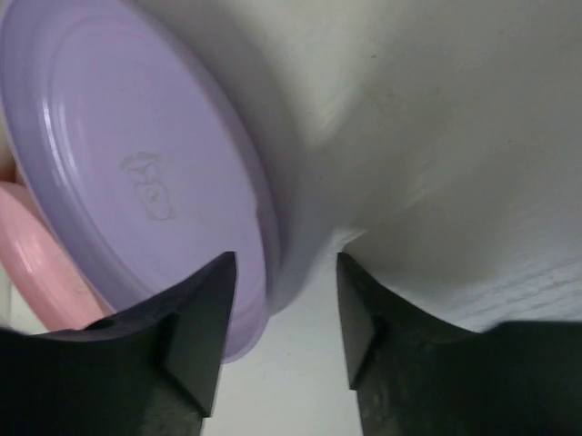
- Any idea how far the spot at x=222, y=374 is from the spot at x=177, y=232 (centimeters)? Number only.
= 12.2
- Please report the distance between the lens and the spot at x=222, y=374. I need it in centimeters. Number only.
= 25.1
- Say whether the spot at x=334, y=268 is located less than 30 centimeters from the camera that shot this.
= Yes.
